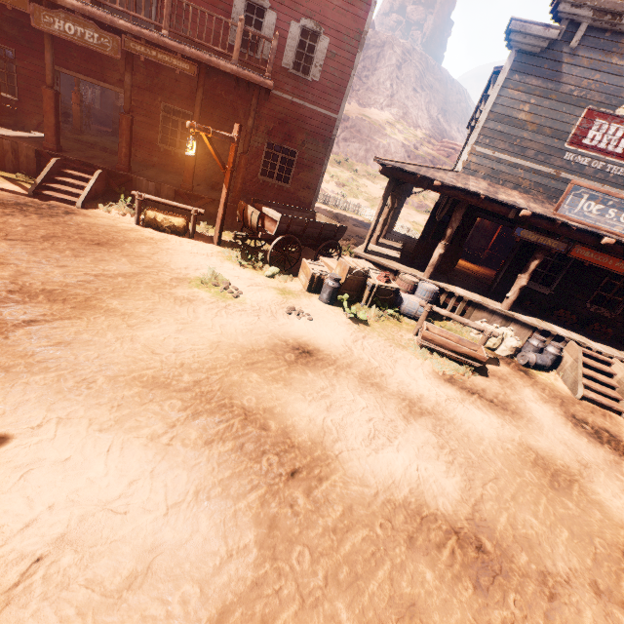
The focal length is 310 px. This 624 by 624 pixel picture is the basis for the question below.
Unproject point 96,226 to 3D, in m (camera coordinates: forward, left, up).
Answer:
(8.09, 5.60, 2.21)

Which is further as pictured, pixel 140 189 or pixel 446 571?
pixel 140 189

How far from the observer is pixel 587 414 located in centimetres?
727

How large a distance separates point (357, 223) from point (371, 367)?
804 inches

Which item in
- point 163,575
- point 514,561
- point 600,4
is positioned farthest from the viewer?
point 600,4

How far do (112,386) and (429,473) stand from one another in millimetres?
4244

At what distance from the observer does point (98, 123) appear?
69.6ft

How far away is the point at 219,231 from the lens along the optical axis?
9469 millimetres

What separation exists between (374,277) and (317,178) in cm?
732

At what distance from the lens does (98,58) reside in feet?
35.8

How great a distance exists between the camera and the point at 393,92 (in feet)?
204

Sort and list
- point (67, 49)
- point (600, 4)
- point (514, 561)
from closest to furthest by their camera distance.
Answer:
1. point (514, 561)
2. point (600, 4)
3. point (67, 49)

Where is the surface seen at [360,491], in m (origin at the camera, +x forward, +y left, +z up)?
(3.63, -0.56, -2.09)

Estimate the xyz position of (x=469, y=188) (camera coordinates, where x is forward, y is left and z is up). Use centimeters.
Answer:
(848, -428, 335)

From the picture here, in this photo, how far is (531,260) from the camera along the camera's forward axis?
8836 mm

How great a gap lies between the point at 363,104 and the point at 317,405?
66.6 m

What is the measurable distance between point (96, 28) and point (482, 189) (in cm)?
1121

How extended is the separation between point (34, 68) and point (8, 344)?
1254 cm

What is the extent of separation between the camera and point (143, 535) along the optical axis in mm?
2613

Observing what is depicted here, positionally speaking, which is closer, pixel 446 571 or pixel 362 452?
pixel 446 571

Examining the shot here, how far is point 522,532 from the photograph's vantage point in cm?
382

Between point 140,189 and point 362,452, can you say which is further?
point 140,189

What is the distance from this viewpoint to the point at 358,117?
4969cm
